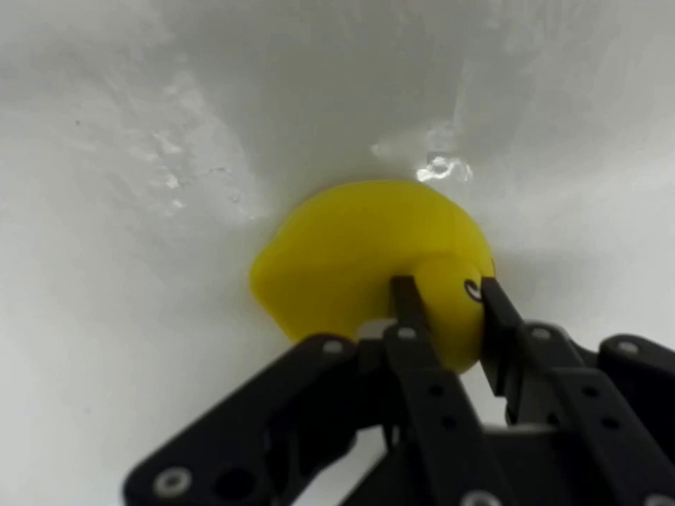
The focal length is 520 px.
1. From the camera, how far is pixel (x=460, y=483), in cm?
about 7.2 centimeters
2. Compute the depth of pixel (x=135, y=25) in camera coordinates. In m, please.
about 0.159 meters
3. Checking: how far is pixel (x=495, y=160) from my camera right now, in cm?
about 18.0 centimeters
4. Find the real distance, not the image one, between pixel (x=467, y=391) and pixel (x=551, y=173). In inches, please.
about 3.4 inches
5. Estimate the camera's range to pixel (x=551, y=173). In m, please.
about 0.182 meters
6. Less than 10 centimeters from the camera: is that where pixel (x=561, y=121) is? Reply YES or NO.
NO
